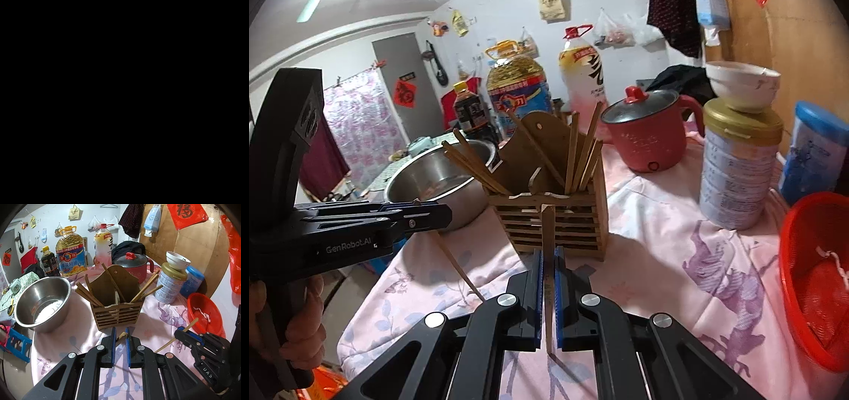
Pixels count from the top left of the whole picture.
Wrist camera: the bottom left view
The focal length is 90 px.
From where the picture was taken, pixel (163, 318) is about 0.368m away.
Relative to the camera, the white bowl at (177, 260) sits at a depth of 0.275m.
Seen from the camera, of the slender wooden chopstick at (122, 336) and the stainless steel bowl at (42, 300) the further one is the stainless steel bowl.
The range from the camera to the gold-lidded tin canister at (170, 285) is 0.353m.
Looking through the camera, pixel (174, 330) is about 0.330m away.
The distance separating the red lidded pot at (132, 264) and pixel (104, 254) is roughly 0.177m.
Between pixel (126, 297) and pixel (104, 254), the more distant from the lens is pixel (104, 254).
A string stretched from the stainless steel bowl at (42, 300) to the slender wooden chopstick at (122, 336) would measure 0.454m.
